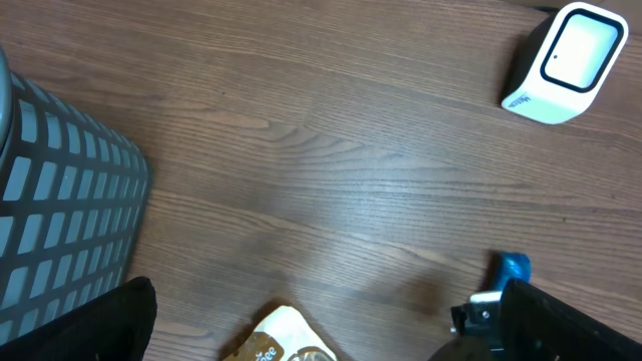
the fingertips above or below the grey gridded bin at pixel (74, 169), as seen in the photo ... below
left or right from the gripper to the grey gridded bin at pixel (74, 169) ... left
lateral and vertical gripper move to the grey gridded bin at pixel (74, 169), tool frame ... 18.6 centimetres left; 2.7 centimetres down
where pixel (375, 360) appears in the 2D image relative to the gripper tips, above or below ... below
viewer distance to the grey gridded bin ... 24.3 centimetres
